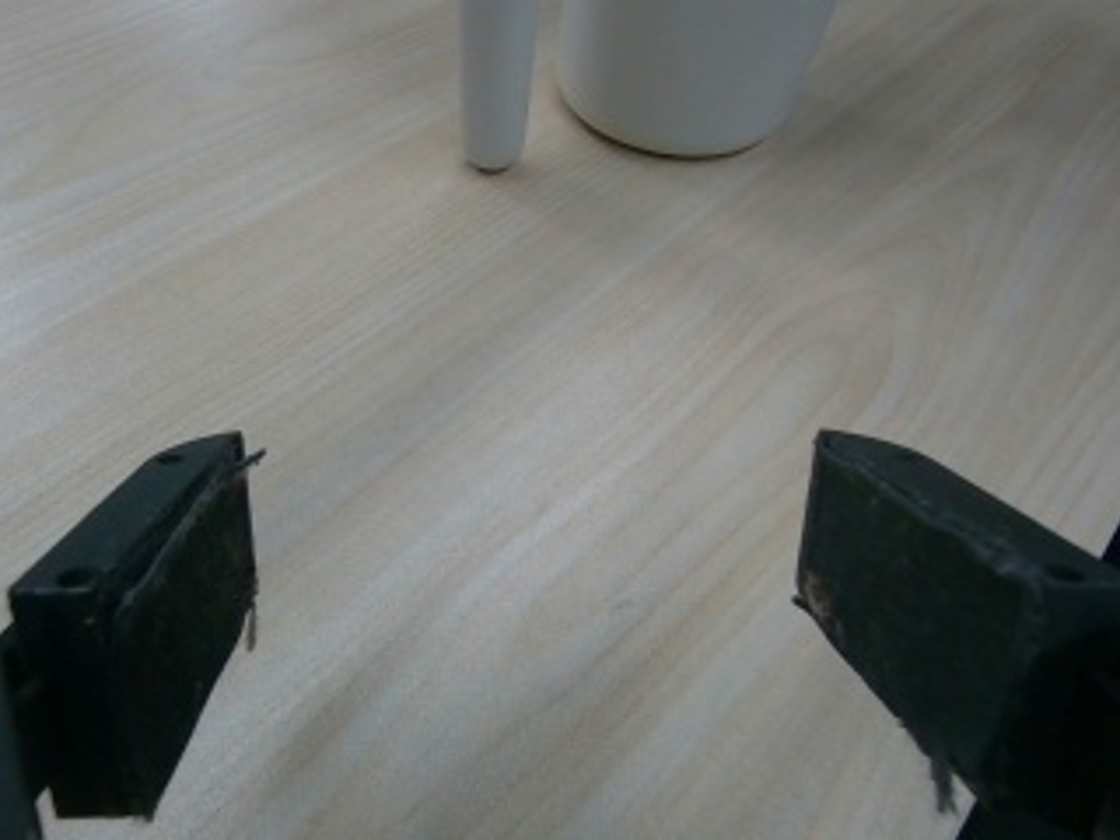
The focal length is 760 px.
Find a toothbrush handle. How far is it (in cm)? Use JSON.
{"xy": [498, 36], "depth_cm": 17.5}
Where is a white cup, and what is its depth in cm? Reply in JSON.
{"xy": [684, 71], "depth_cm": 19.2}
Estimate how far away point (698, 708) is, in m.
0.12
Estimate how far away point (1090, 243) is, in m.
0.20
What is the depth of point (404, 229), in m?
0.20
